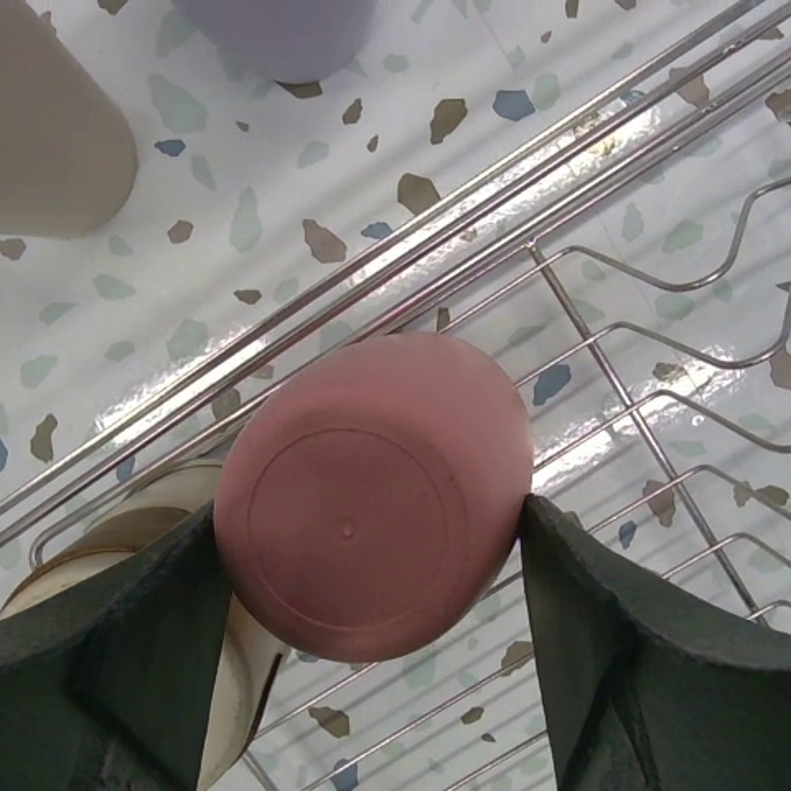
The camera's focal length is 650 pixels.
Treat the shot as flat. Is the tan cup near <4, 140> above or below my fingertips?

above

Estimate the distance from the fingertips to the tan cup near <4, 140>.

12.8 cm

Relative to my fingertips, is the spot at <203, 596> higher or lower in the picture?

lower

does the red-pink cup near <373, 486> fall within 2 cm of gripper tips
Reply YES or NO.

NO

